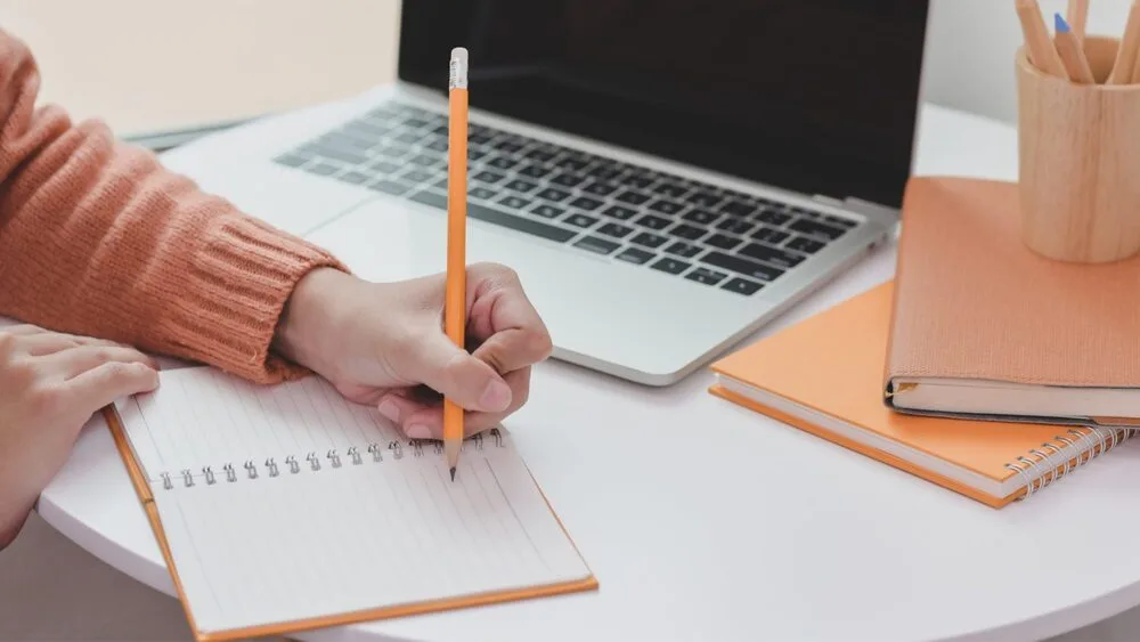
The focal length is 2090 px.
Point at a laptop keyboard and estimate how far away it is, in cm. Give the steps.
Position in the image: (577, 200)
Edge pixels: (276, 159), (819, 250)
Apparent size = √((819 − 276)² + (250 − 159)²) = 551 px
Actual size ≈ 25.0 cm
Depth = focal length × actual size ÷ apparent size = 2090 × 25.0 ÷ 551 = 94.8 cm
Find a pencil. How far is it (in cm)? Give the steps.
Position in the image: (454, 245)
Edge pixels: (454, 478), (457, 47)
Apparent size = √((457 − 454)² + (478 − 47)²) = 431 px
Actual size ≈ 15.6 cm
Depth = focal length × actual size ÷ apparent size = 2090 × 15.6 ÷ 431 = 75.6 cm
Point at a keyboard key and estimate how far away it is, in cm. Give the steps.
Position in the image: (499, 218)
Edge pixels: (414, 195), (572, 237)
Apparent size = √((572 − 414)² + (237 − 195)²) = 163 px
Actual size ≈ 7.3 cm
Depth = focal length × actual size ÷ apparent size = 2090 × 7.3 ÷ 163 = 93.6 cm
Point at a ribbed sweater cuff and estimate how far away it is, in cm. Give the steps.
Position in the image: (241, 297)
Edge pixels: (211, 363), (273, 230)
Apparent size = √((273 − 211)² + (363 − 230)²) = 147 px
Actual size ≈ 5.6 cm
Depth = focal length × actual size ÷ apparent size = 2090 × 5.6 ÷ 147 = 79.6 cm
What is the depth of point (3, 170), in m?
0.850
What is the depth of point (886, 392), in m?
0.766
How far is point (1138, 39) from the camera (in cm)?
80.8
